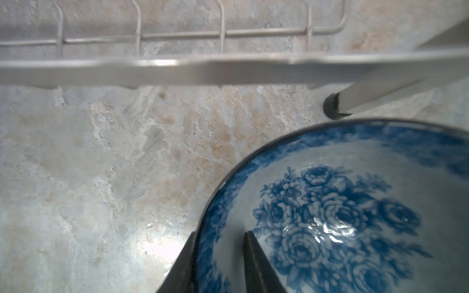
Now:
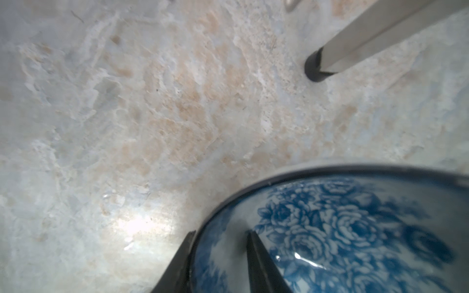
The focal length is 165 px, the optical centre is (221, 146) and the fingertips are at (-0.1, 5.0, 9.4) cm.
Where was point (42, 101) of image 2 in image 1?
[104, 146]
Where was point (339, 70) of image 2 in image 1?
[357, 111]
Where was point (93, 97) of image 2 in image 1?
[142, 141]
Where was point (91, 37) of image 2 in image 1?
[144, 95]
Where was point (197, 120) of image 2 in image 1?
[227, 157]
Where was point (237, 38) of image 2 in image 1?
[261, 87]
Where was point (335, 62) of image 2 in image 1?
[353, 106]
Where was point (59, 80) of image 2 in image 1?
[118, 129]
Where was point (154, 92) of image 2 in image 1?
[191, 135]
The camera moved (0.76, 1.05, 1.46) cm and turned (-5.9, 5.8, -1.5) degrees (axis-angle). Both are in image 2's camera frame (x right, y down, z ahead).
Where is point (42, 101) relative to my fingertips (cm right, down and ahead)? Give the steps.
Same point in image 1: (104, 146)
Lens distortion: small
With the camera's turn undone = (104, 146) rotated by (5.9, -5.8, 1.5) degrees = (76, 125)
Parallax in x = 76 - 42 = 34 px
Pixels from centre = 76 - 221 = -145 px
Depth = (focal length * move right - pixels from centre * move ahead) / parallax = (165 * 0.76 - (-145) * 1.46) / 34 = (125.4 - (-211.7)) / 34 = 337.1 / 34 = 9.9 cm
Right of the camera = (x - centre x) * depth / focal length = (42 - 221) * 9.9 / 165 = -10.7 cm
Down from the camera = (y - centre y) * depth / focal length = (101 - 146) * 9.9 / 165 = -2.7 cm
From the fingertips = (right, down, depth) - fingertips = (-10.7, -2.7, 9.9) - (-0.1, 5.0, 9.4) = (-10.6, -7.7, 0.5) cm
Between the fingers? no
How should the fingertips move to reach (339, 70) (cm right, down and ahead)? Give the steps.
Same point in image 1: (357, 111)
Lens distortion: small
With the camera's turn undone = (357, 111) rotated by (5.9, -5.8, 1.5) degrees = (335, 99)
Parallax in y = 99 - 70 = 29 px
Pixels from centre = 99 - 146 = -47 px
Depth = (focal length * move down - pixels from centre * move ahead) / parallax = (165 * 1.05 - (-47) * 1.46) / 29 = (173.25 - (-68.62)) / 29 = 241.87 / 29 = 8.3 cm
Right of the camera: about 6.0 cm
Down from the camera: about -3.6 cm
From the fingertips = (right, down, depth) - fingertips = (6.0, -3.6, 8.3) - (-0.1, 5.0, 9.4) = (6.1, -8.6, -1.1) cm
Between the fingers? no
